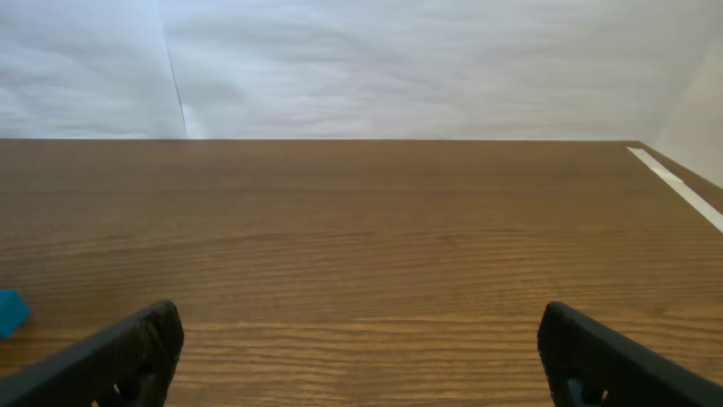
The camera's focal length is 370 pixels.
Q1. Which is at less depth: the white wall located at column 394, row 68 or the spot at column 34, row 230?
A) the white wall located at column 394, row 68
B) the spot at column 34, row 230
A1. B

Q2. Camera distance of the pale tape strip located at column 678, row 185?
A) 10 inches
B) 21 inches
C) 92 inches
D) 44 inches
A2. B

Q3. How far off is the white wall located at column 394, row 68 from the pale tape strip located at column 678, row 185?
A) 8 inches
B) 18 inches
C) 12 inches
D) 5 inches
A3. B

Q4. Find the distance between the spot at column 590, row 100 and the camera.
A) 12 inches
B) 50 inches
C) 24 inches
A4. C

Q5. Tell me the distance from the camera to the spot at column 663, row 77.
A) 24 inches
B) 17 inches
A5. A

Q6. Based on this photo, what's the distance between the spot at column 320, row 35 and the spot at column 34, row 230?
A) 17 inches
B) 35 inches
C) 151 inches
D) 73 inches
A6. A

